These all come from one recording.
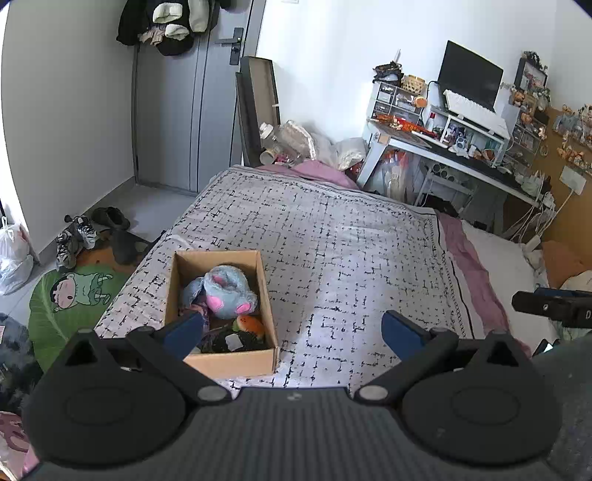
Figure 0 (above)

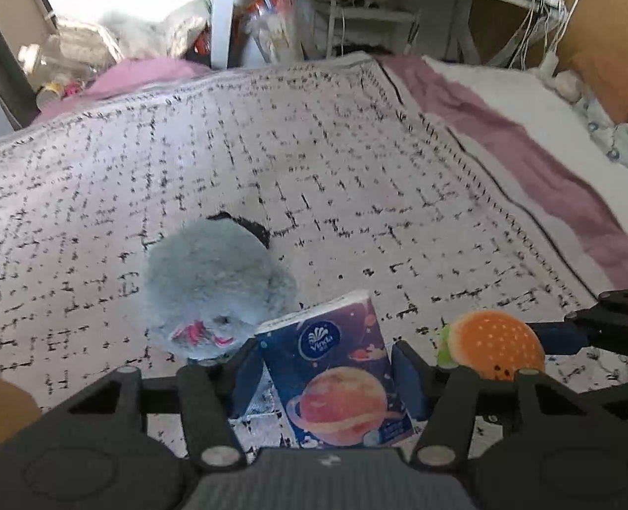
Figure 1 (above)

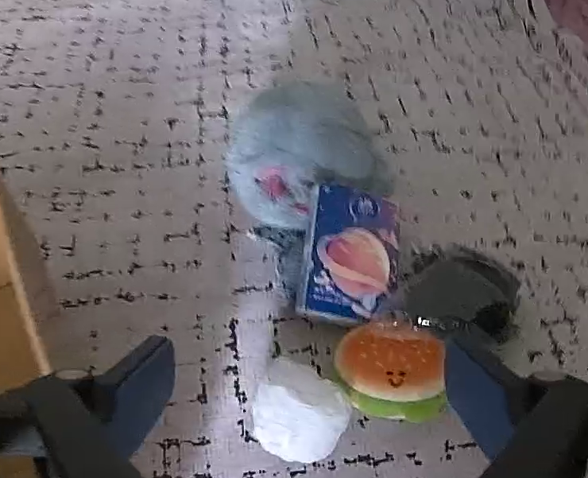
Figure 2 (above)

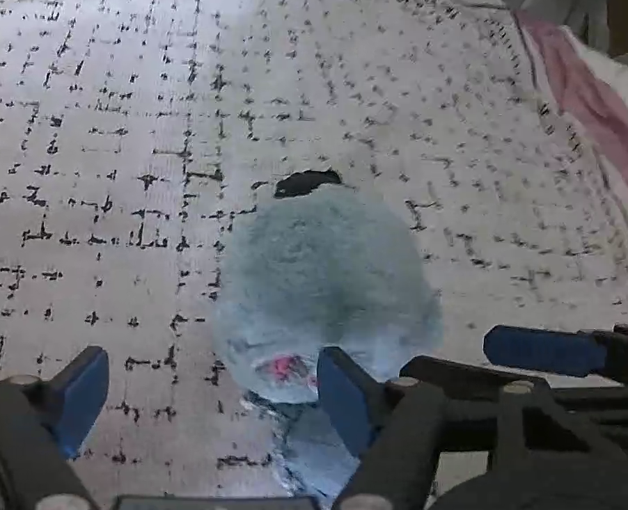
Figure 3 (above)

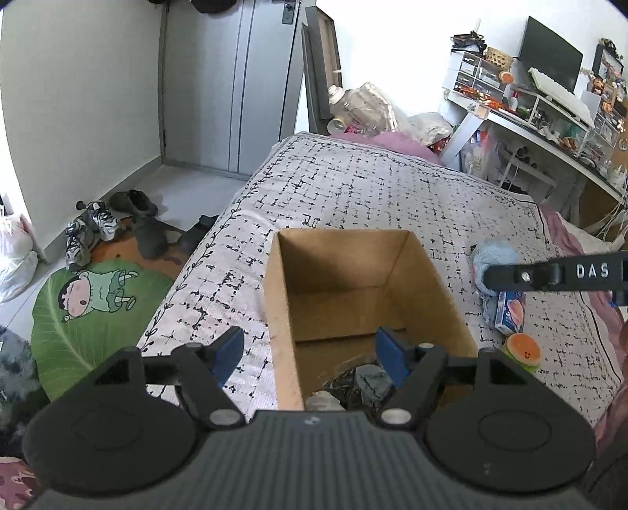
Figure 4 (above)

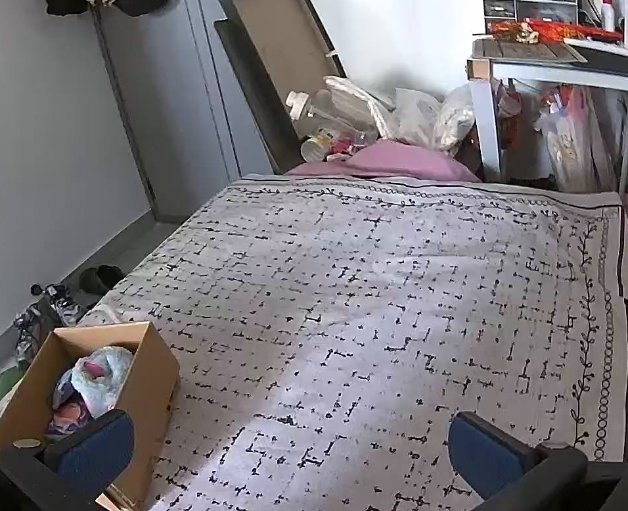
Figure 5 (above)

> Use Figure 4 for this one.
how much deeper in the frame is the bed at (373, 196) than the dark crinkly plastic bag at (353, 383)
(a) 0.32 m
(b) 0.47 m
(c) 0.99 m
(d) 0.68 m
a
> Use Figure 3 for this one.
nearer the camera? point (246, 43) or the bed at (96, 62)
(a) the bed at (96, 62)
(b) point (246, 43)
a
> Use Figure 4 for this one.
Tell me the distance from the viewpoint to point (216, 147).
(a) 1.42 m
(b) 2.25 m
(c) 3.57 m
a
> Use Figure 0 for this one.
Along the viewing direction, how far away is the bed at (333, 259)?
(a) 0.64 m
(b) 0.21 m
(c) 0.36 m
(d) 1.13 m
a
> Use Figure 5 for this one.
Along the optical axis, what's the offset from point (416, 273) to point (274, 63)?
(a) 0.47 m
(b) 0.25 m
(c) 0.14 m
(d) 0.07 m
a
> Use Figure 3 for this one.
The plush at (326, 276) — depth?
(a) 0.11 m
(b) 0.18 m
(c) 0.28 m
b
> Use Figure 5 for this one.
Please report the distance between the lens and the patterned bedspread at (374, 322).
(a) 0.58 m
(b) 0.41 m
a
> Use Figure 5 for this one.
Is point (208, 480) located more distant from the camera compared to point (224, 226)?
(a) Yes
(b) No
b
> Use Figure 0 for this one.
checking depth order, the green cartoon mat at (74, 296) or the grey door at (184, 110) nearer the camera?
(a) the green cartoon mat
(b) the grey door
a
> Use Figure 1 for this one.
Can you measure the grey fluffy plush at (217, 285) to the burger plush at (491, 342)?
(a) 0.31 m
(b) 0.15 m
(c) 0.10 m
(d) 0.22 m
b
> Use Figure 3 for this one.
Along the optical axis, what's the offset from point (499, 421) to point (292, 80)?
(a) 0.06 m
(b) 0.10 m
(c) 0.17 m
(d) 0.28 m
d
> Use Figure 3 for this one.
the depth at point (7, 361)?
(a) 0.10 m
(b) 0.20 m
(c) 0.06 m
b
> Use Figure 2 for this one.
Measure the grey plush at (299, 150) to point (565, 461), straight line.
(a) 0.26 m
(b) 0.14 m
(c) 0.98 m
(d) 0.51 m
a
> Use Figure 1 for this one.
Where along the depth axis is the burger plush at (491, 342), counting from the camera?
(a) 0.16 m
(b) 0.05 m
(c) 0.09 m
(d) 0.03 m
a
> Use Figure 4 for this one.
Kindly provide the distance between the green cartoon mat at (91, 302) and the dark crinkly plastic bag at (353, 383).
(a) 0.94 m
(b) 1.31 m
a
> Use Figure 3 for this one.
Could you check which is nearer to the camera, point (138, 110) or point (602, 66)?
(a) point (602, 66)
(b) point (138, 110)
b
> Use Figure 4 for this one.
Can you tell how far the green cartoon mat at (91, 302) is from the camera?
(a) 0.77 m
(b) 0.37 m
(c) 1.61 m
a
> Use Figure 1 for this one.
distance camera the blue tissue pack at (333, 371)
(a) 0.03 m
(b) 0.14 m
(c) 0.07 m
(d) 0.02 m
b
